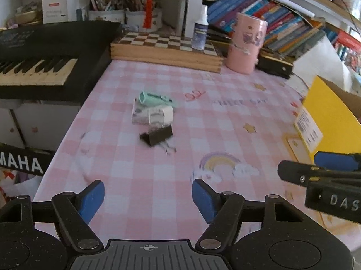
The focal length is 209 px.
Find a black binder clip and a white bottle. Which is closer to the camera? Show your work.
Black binder clip: pixel (156, 135), depth: about 28.1 cm
White bottle: pixel (200, 29), depth: about 44.3 cm
Depths: 28.1 < 44.3
Closer to the camera: black binder clip
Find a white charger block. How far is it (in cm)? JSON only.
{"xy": [161, 114], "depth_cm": 29.5}
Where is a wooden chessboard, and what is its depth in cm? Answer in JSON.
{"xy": [165, 48], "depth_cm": 47.0}
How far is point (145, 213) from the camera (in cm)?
20.8
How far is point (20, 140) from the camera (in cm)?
99.0
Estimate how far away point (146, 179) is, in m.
0.241
